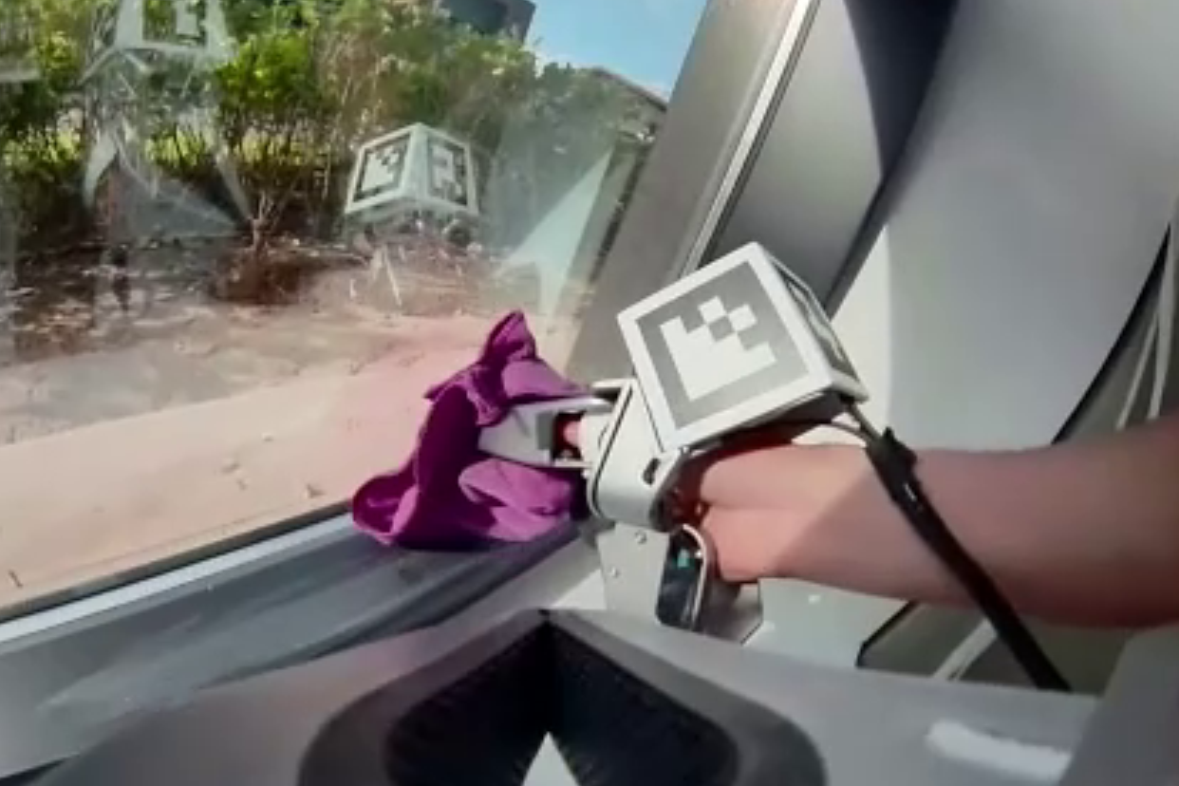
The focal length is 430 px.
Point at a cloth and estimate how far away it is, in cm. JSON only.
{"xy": [465, 474], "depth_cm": 25.4}
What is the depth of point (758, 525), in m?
0.162
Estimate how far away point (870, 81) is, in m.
0.255
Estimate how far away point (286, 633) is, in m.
0.194
